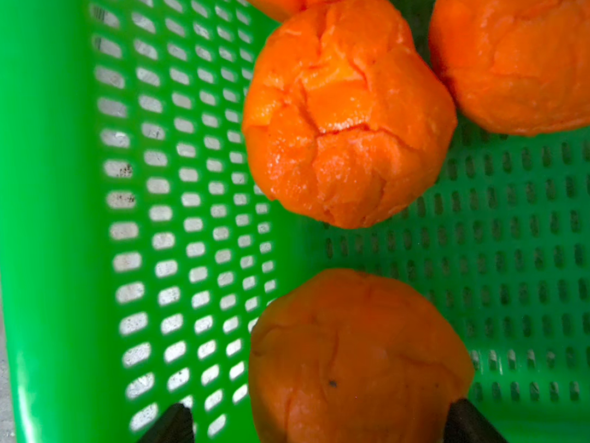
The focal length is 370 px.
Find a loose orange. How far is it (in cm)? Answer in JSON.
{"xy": [349, 386], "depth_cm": 9.1}
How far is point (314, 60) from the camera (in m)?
0.100
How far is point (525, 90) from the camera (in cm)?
9.3
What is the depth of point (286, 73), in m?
0.102
